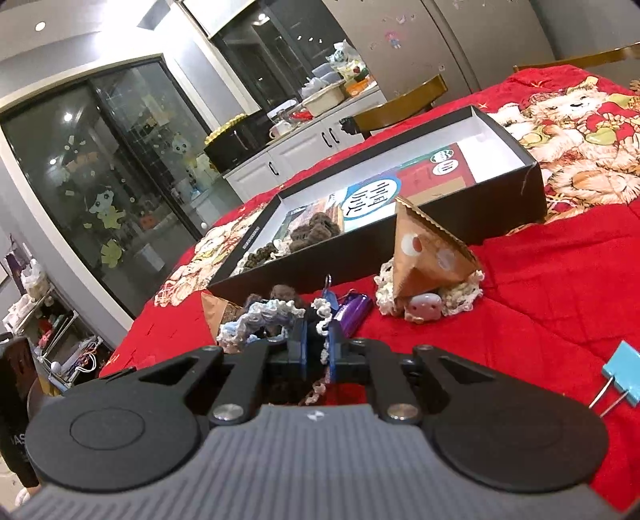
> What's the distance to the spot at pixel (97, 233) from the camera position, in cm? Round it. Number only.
139
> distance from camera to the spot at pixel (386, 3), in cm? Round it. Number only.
96
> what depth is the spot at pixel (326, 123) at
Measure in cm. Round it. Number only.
177
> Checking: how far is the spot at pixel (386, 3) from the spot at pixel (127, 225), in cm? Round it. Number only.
189
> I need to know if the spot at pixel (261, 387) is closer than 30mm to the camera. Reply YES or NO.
NO
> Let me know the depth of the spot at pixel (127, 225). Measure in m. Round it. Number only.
1.59
